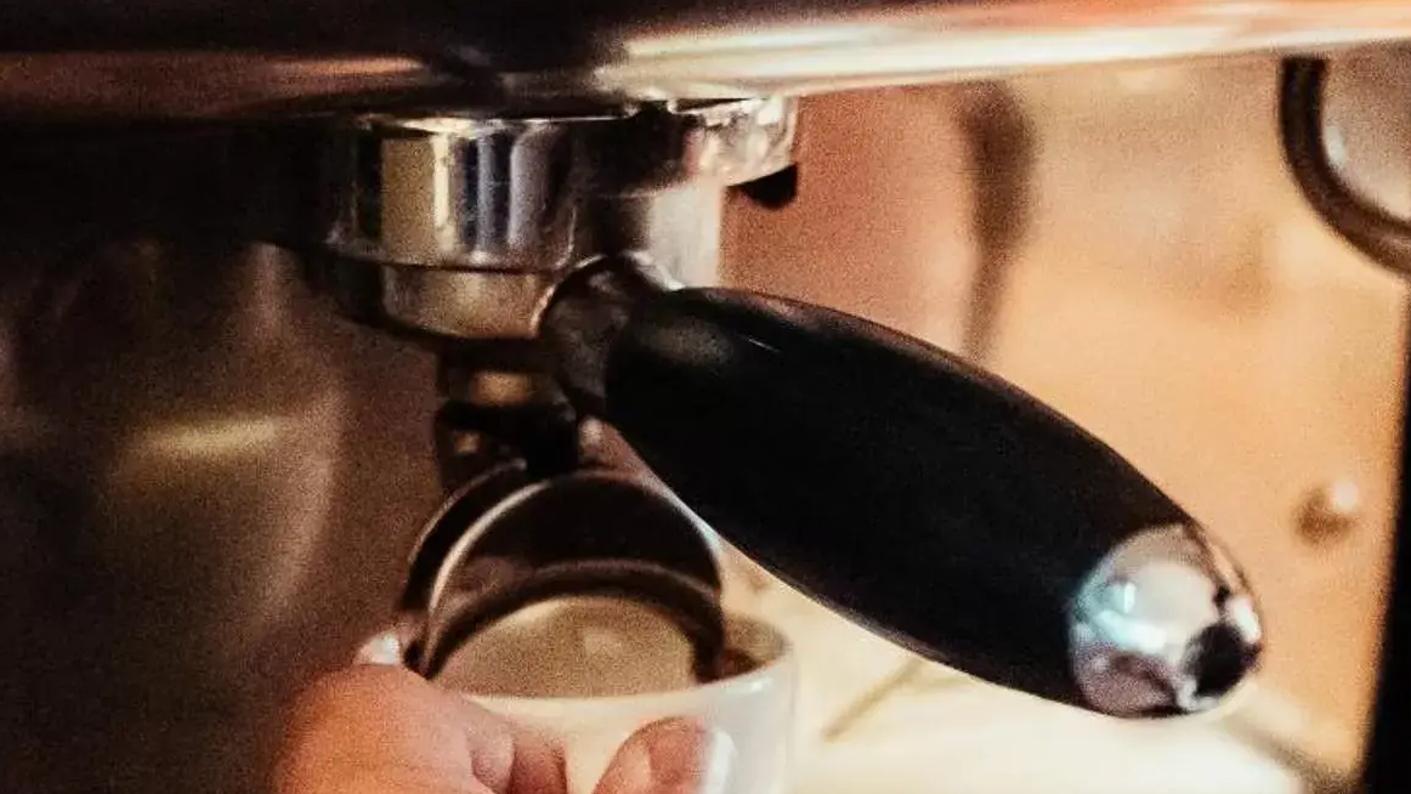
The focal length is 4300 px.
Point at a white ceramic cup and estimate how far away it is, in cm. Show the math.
Location: (715, 701)
Endpoints: (470, 698), (797, 715)
Span in pixels = √((797 − 470)² + (715 − 698)²) = 327 px
Real span ≈ 5.9 cm
Distance = focal length × real span / span in pixels = 4300 × 5.9 / 327 = 77.6 cm
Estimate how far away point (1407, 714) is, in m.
0.981
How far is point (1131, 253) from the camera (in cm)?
90.9
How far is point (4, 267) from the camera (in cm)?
77.4
